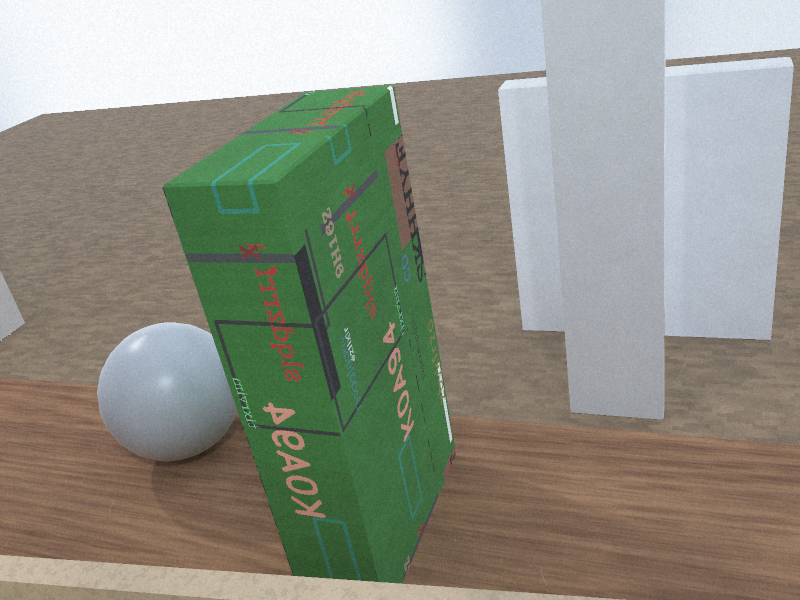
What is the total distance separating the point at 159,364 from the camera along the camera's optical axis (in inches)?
13.26

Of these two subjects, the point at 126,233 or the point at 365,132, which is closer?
the point at 365,132

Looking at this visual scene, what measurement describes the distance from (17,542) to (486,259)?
2134 mm

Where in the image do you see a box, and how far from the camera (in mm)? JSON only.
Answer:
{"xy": [325, 326], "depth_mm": 219}

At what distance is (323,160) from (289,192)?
22 mm

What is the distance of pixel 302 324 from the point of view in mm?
212

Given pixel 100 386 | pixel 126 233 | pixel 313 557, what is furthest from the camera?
pixel 126 233

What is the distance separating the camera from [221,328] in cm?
22.4

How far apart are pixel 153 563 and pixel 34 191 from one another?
416.2cm

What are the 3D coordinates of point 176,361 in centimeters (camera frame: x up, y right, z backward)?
(-2.8, -10.1, -33.9)

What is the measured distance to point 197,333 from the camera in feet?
1.17

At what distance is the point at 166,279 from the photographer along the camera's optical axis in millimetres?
2695

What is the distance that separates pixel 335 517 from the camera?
25.1 centimetres

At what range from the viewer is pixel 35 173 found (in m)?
4.31

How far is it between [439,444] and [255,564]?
0.293 feet

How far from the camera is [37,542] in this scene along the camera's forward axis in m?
0.34

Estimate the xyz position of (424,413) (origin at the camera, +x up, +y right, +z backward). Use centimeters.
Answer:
(-4.5, 1.0, -30.0)

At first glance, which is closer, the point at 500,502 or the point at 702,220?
the point at 500,502
